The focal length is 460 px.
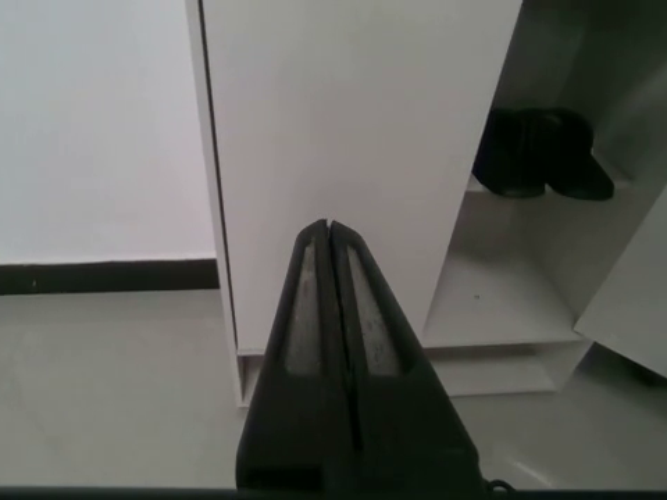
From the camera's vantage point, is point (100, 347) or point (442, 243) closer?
point (442, 243)

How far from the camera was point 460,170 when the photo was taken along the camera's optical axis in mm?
446

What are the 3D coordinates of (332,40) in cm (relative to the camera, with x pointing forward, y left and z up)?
(34.8, 0.2, 15.8)

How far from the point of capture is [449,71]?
382mm

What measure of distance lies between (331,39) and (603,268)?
0.472 meters

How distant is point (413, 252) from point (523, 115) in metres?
0.266

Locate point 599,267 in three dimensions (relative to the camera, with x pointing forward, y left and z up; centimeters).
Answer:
(62.4, -34.2, -2.3)

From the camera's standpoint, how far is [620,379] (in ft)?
2.574

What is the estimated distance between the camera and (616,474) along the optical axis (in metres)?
0.668

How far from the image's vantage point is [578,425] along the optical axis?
2.350 feet

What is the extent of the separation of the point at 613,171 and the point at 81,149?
72.1 centimetres

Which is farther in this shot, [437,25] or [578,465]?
[578,465]

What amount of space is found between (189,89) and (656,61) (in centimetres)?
55.8

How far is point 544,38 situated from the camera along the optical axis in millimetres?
653

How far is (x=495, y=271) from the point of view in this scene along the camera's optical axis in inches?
28.98

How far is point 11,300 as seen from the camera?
2.566 ft

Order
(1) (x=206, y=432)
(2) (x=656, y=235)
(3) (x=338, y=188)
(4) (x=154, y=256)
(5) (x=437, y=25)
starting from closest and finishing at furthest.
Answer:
(5) (x=437, y=25) → (3) (x=338, y=188) → (2) (x=656, y=235) → (1) (x=206, y=432) → (4) (x=154, y=256)

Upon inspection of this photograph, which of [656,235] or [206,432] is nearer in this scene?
[656,235]

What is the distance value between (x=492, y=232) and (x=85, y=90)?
67.1cm

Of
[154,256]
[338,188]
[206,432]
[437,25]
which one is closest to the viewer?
[437,25]

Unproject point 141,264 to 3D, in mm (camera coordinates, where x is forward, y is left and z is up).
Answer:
(783, 344, -26)

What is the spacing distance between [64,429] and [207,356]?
0.230 meters

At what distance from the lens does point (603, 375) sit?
78.8 cm
